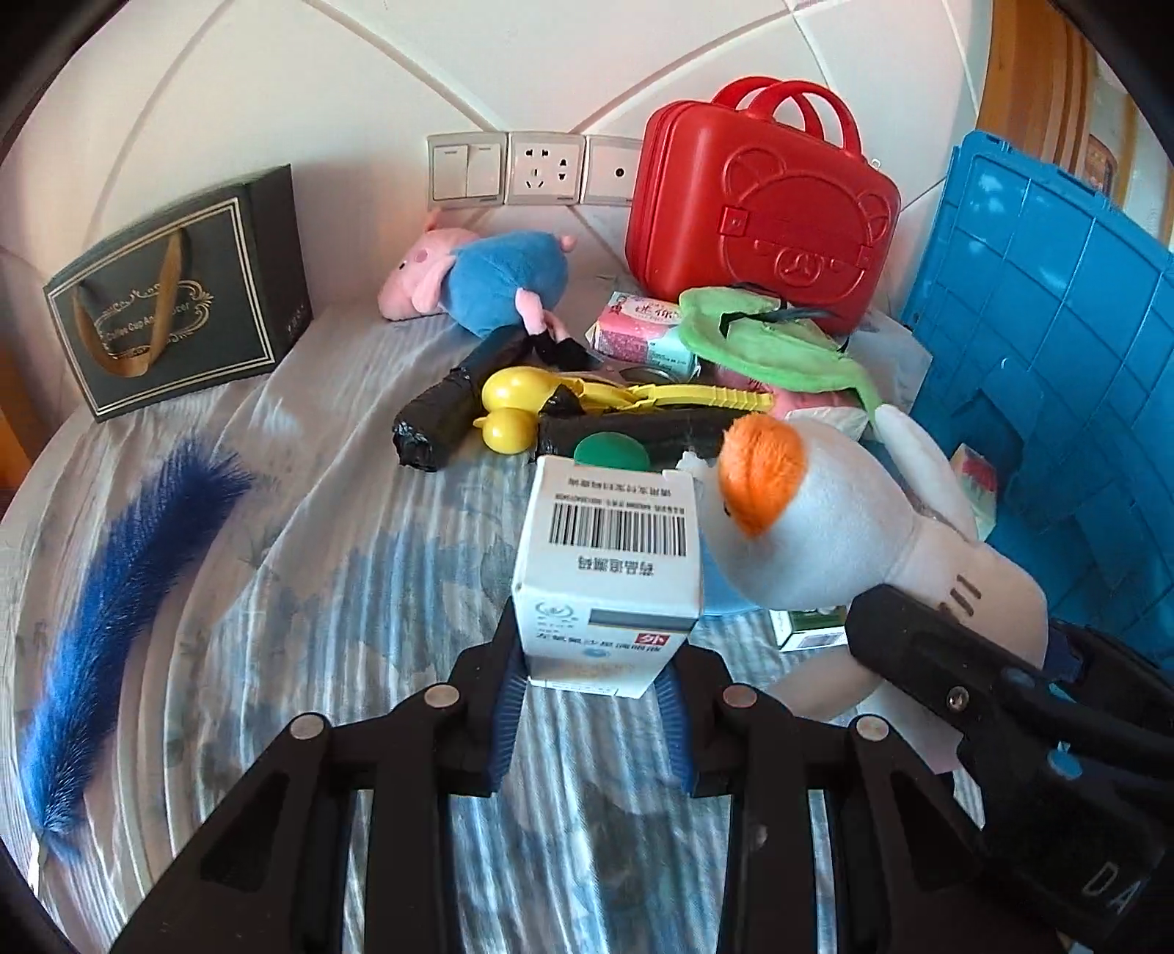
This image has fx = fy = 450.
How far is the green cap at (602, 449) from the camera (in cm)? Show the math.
Real span ≈ 3.9 cm
Endpoints: (575, 446), (648, 454)
Span in the image = sqrt((648 - 575)^2 + (454 - 446)^2) = 73 px
Depth = focal length * real span / span in the image = 450 * 3.9 / 73 = 24.0 cm
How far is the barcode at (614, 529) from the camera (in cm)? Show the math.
Real span ≈ 2.3 cm
Endpoints: (551, 523), (685, 536)
Span in the image = sqrt((685 - 551)^2 + (536 - 523)^2) = 135 px
Depth = focal length * real span / span in the image = 450 * 2.3 / 135 = 7.7 cm
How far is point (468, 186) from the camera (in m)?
0.376
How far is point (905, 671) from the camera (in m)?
0.071
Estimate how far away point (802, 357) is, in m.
0.275
